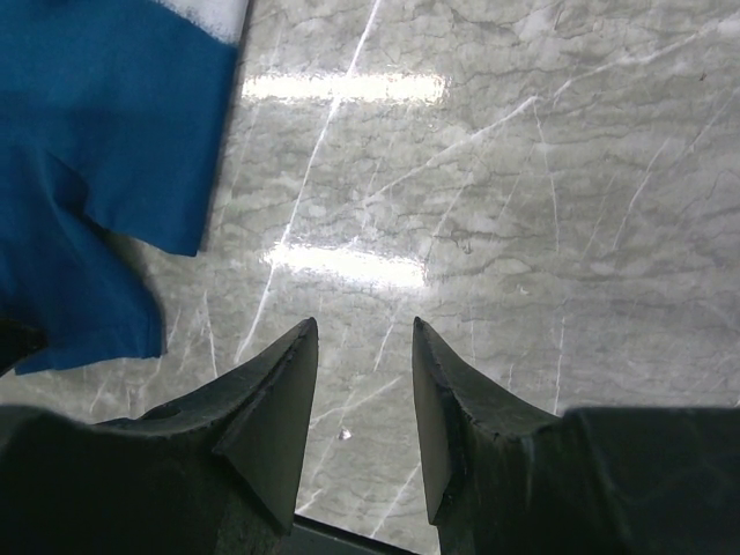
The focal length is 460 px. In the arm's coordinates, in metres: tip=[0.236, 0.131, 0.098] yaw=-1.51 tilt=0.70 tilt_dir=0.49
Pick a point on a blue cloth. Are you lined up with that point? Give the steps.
Blue cloth: at (113, 86)
Going straight down, the gripper lands at: (430, 271)
Offset right in the image ~ -0.184 m
Offset up in the image ~ 0.097 m
Image right, in the arm's axes = (cos(yaw), sin(yaw)) = (cos(-1.51), sin(-1.51)) = (0.061, -0.998)
Image up, in the arm's axes = (-sin(yaw), cos(yaw)) = (0.998, 0.061)
Move = offset right * image right + offset up * image up = -0.184 * (0.061, -0.998) + 0.097 * (0.998, 0.061) = (0.086, 0.190) m
New position = tip + move = (0.236, 0.131) + (0.086, 0.190) = (0.322, 0.321) m
Length of the move = sqrt(0.086**2 + 0.190**2) = 0.209 m
Lined up (within 0.02 m)? 0.209 >= 0.02, so no
